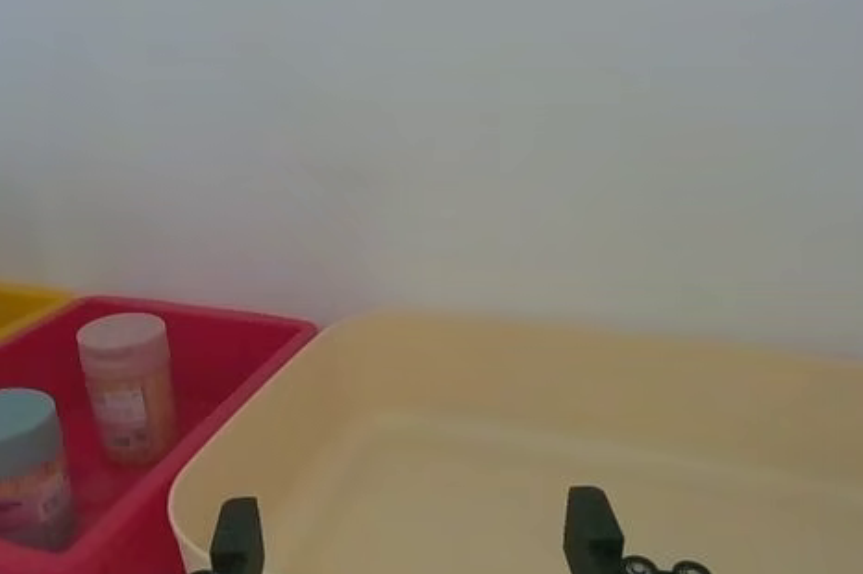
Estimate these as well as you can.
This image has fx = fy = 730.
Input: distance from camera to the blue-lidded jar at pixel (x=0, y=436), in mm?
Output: approx. 313 millimetres
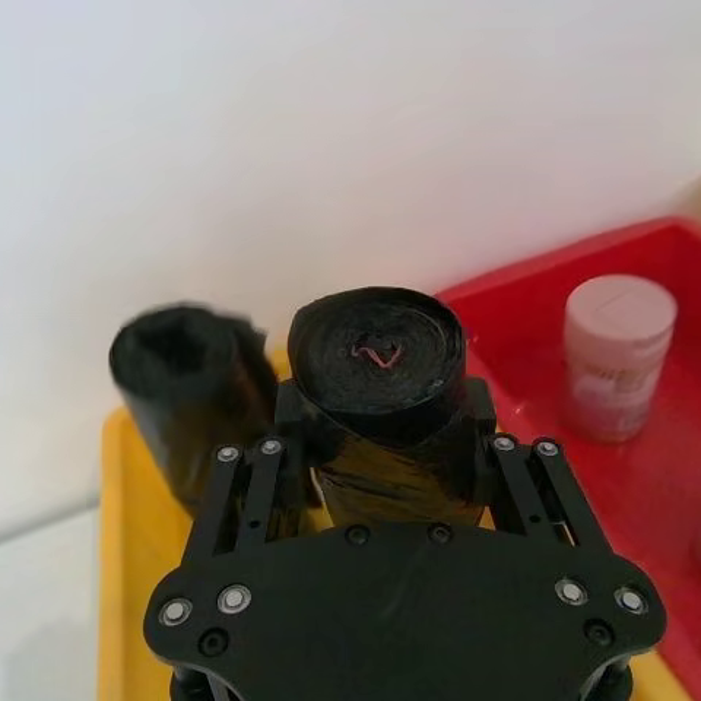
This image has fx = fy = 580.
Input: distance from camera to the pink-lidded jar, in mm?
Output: approx. 286 millimetres
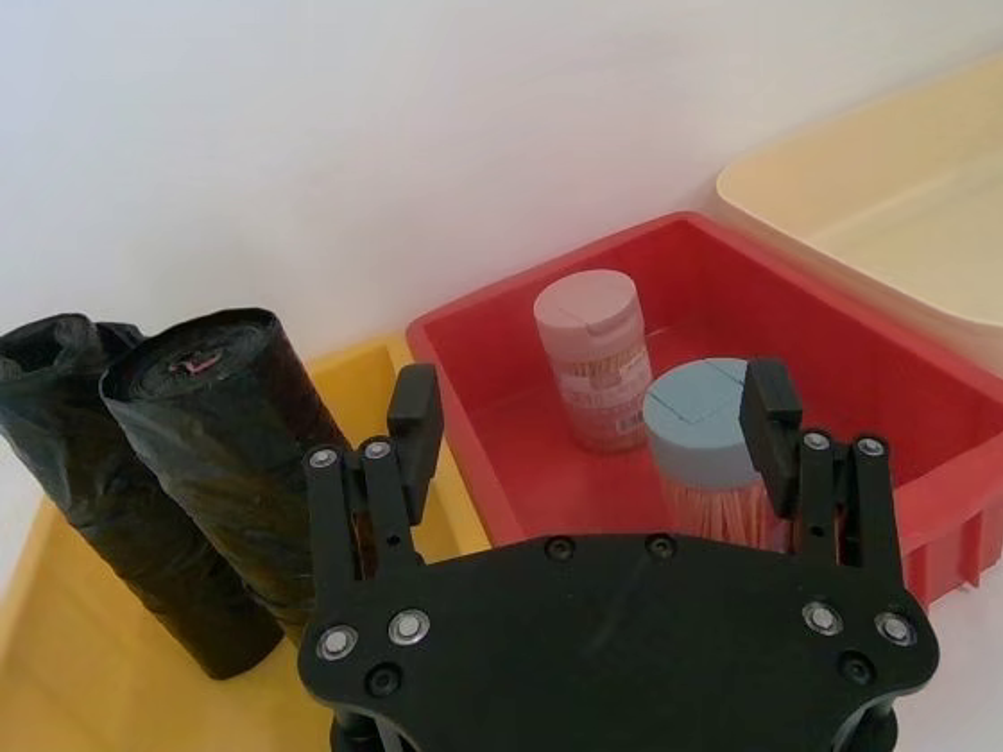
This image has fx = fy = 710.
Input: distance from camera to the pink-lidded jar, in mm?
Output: approx. 327 millimetres
